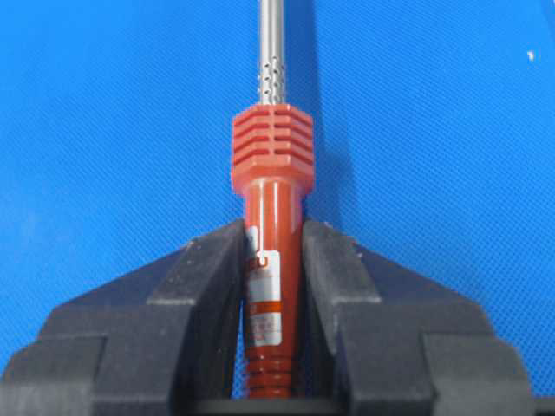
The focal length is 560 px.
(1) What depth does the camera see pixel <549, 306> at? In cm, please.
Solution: 14 cm
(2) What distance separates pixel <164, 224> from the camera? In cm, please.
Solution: 16 cm
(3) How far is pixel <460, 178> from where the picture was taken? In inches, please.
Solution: 6 in
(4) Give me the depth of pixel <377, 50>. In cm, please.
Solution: 18 cm
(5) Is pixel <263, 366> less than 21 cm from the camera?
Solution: yep
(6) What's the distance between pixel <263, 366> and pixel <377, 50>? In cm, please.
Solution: 10 cm
